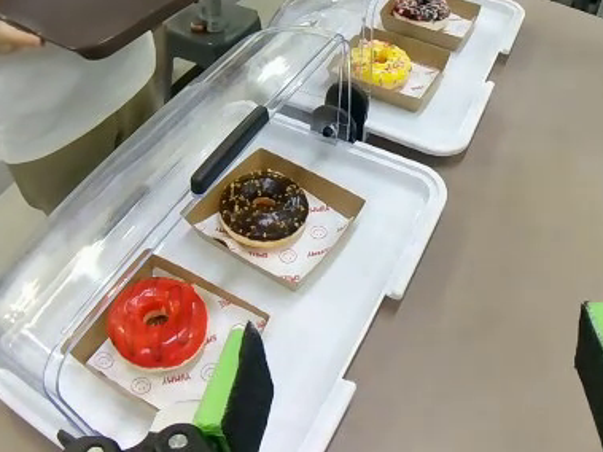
1. Along the horizontal axis of the image, is the red donut at <158, 315> left or right of the chocolate donut at <264, 209>? Answer in JSON.
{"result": "left"}
2. In the image, is the chocolate donut at <264, 209> down or up with respect to the tray at <317, 325>? Answer in JSON.
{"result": "up"}
3. Getting the red donut at <158, 315> to the tray at <317, 325> means moving it which way on screen, right or left? Answer in JSON.
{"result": "right"}
4. Within the camera frame, is the red donut at <158, 315> situated up or down from the chocolate donut at <264, 209>? Answer in JSON.
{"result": "down"}
5. Is the chocolate donut at <264, 209> too wide relative to a 200 mm gripper opening? Answer in JSON.
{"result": false}
